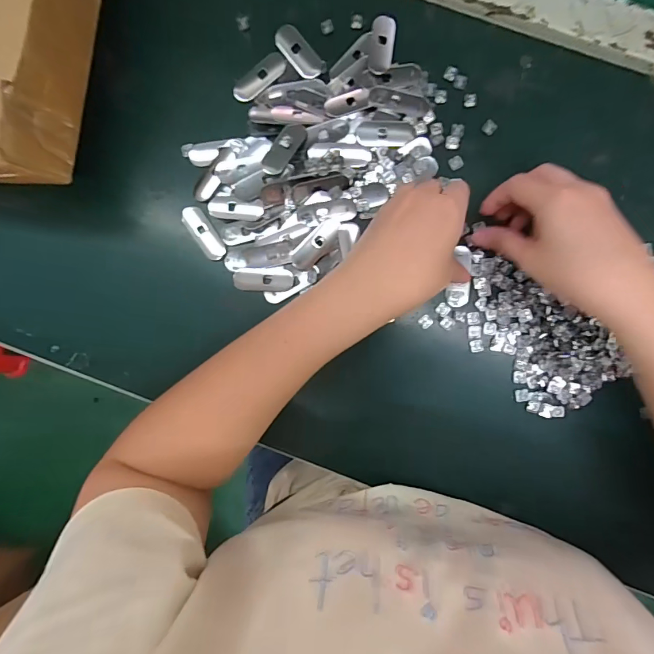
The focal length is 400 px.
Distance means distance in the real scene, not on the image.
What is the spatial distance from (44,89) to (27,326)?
19.3 centimetres

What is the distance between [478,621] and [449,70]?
38.5cm

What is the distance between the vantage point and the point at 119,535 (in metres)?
0.219

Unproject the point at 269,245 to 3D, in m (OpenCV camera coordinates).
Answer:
(-0.049, -0.069, 0.339)

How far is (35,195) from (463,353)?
39.6 centimetres

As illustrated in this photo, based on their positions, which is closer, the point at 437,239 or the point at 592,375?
the point at 437,239

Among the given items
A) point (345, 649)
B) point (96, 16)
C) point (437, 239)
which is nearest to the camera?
point (345, 649)

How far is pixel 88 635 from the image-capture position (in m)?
0.179

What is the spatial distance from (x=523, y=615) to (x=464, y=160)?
0.317 meters

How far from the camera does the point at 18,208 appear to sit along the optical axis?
35.3 cm

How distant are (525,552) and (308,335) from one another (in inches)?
7.99

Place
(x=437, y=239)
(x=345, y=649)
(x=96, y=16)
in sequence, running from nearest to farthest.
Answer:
(x=345, y=649)
(x=437, y=239)
(x=96, y=16)

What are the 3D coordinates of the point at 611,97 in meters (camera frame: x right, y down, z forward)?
(0.229, -0.185, 0.325)

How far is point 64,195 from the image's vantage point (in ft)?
1.168

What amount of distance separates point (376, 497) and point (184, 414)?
0.161 metres

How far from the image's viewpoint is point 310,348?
27.7 cm

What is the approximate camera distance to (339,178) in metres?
0.333

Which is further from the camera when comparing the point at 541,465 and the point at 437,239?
the point at 541,465

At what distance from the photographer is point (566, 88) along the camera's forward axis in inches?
12.94

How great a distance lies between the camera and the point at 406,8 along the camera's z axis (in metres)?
0.334

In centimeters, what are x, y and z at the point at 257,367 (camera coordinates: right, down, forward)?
(-4.9, 2.8, 28.2)

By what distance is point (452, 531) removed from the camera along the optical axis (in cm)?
28.6

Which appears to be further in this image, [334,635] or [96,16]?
[96,16]
